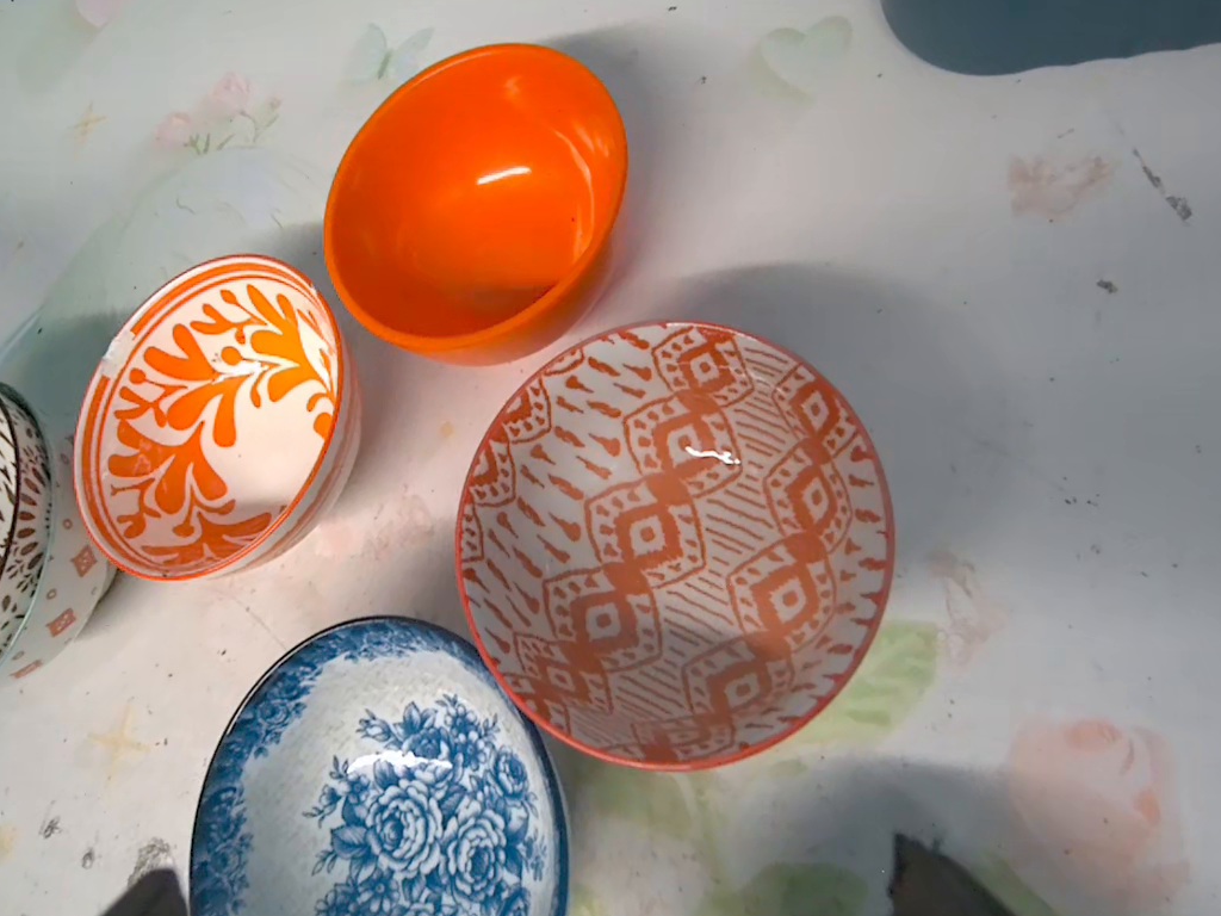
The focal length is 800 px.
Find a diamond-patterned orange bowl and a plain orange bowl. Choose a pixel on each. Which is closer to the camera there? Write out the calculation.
Diamond-patterned orange bowl: pixel (675, 515), depth ≈ 26.6 cm
Plain orange bowl: pixel (477, 192), depth ≈ 32.1 cm
Compare the depths: 26.6 < 32.1
Answer: diamond-patterned orange bowl
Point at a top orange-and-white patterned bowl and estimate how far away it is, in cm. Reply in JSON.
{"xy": [222, 406], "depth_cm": 32.7}
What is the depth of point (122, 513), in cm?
29.3
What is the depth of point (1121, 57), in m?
0.273
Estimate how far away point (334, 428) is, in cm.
26.1
